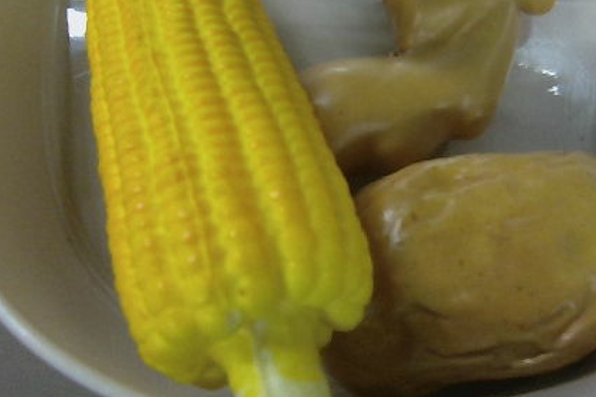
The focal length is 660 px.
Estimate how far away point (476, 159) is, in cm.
16.2
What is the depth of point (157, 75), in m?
0.141
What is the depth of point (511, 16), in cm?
19.8
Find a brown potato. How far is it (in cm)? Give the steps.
Pixel: (514, 260)
Edge pixels: (473, 155), (516, 376)
Size in pixels = √((516 - 473)² + (376 - 155)²) = 225 px
Physical size ≈ 5.1 cm
Distance = focal length × physical size / size in pixels = 660 × 5.1 / 225 = 15.0 cm
